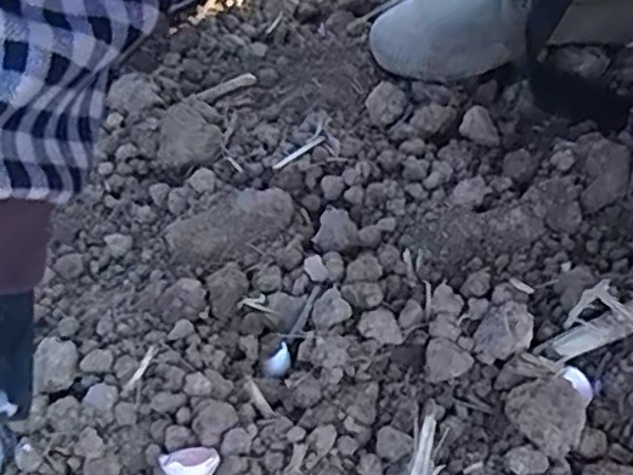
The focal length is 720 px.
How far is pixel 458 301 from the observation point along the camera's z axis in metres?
0.419

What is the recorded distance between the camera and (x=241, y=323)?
432 mm

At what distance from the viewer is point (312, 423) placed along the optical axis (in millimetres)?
380

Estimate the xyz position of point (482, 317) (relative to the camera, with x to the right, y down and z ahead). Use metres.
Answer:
(0.097, 0.047, 0.413)

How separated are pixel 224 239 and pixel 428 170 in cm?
14.5

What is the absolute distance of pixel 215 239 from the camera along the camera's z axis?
465 millimetres

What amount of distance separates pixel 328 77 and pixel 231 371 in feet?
0.834

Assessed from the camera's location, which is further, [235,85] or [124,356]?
[235,85]

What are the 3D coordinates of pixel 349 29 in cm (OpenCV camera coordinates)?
(2.7, -16.8, 58.3)

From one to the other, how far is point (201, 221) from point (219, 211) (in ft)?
0.045

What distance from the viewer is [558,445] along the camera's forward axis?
35.6 cm

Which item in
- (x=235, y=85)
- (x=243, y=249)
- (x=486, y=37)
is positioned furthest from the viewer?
(x=235, y=85)

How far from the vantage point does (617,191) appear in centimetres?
47.0

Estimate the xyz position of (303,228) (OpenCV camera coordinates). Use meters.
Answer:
(-0.009, -0.006, 0.484)

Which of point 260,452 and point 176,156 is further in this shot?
point 176,156

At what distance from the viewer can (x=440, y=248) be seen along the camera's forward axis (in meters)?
0.456

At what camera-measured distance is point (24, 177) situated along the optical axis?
10.11 inches

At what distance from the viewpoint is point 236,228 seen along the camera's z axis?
18.47 inches

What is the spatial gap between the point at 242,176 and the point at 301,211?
0.050 meters

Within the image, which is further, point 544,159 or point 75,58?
point 544,159

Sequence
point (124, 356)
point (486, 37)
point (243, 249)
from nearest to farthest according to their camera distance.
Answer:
point (124, 356), point (243, 249), point (486, 37)

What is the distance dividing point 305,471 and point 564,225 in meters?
0.233
